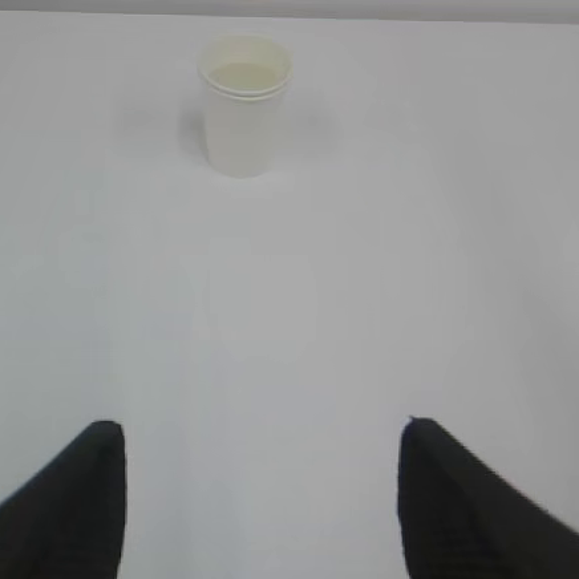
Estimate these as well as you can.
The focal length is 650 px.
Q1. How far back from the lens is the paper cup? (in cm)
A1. 50.6cm

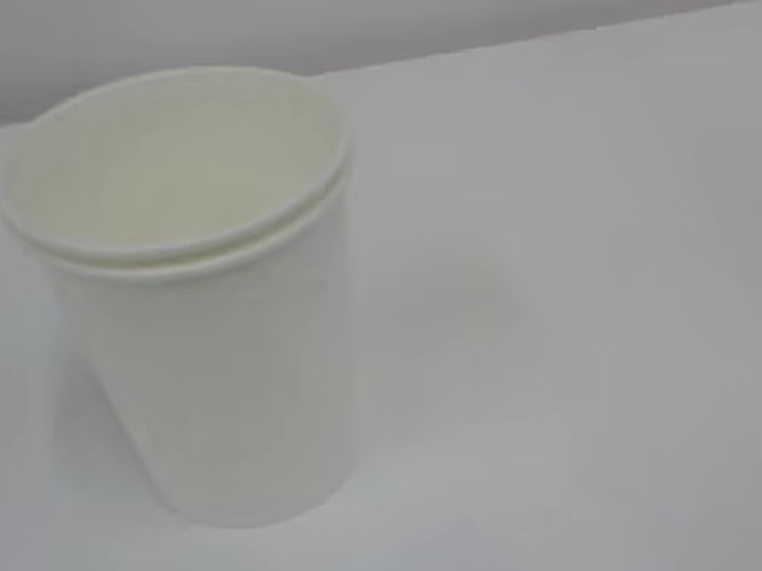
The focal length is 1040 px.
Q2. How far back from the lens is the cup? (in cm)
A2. 24.3cm

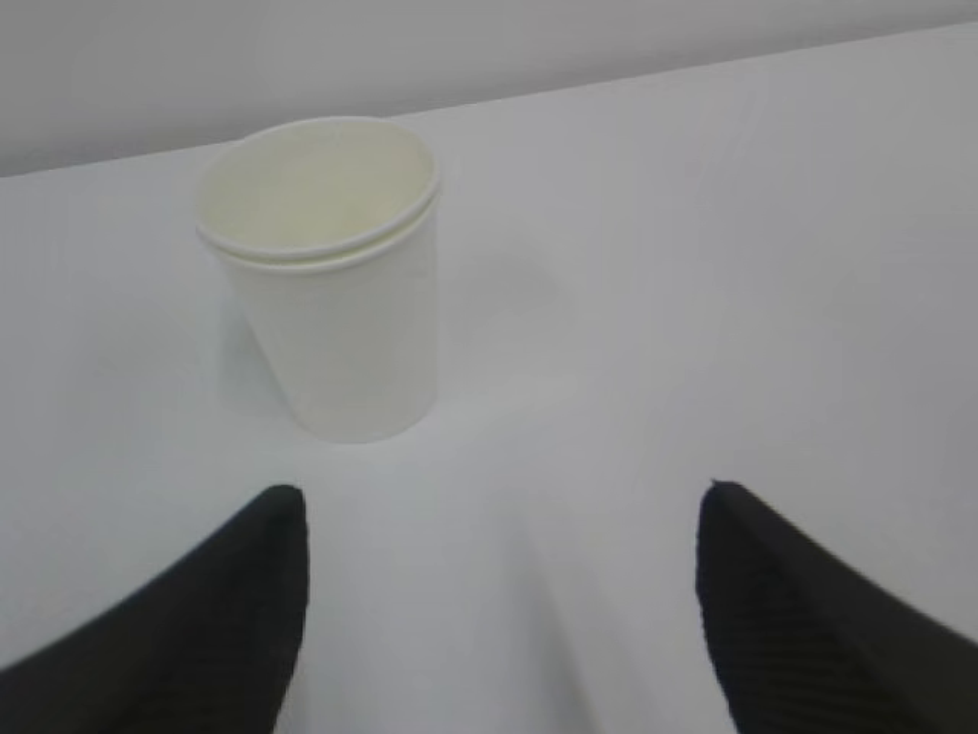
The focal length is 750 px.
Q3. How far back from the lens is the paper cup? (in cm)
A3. 24.5cm

